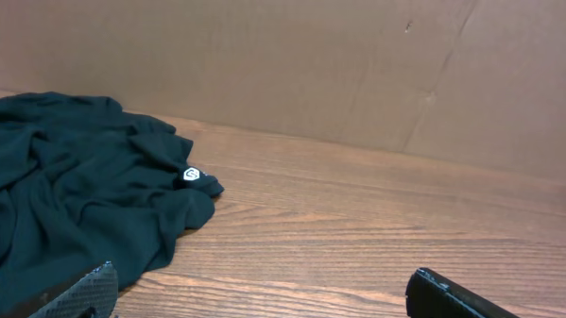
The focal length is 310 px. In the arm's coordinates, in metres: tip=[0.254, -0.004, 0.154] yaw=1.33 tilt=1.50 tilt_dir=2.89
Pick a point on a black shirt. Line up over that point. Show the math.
Black shirt: pixel (56, 197)
Where the gripper would land: below the image
Offset right in the image: about -0.181 m
Offset up in the image: about 0.179 m
Image right, in the arm's axes = (cos(yaw), sin(yaw)) = (cos(1.33), sin(1.33)) = (0.238, 0.971)
Image up, in the arm's axes = (-sin(yaw), cos(yaw)) = (-0.971, 0.238)
Move = offset right * image right + offset up * image up = -0.181 * (0.238, 0.971) + 0.179 * (-0.971, 0.238) = (-0.217, -0.133) m
Goal = tip + move = (0.254, -0.004) + (-0.217, -0.133) = (0.037, -0.137) m
Length of the move = sqrt((-0.217)^2 + (-0.133)^2) = 0.255 m
Lined up to begin with (within 0.02 m)? 0.255 >= 0.02, so no
